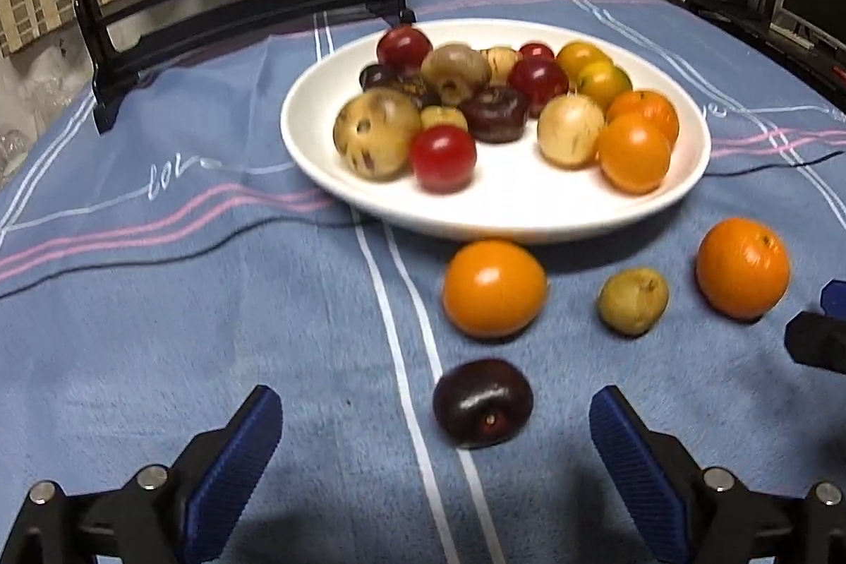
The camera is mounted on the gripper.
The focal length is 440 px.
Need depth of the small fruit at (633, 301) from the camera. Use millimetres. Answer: 147 millimetres
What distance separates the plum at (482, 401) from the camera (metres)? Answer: 0.125 metres
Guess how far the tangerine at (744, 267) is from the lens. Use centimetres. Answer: 14.3 centimetres
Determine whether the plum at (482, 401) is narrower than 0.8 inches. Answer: Nope
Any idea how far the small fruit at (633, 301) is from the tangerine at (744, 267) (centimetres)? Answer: 5.4 centimetres
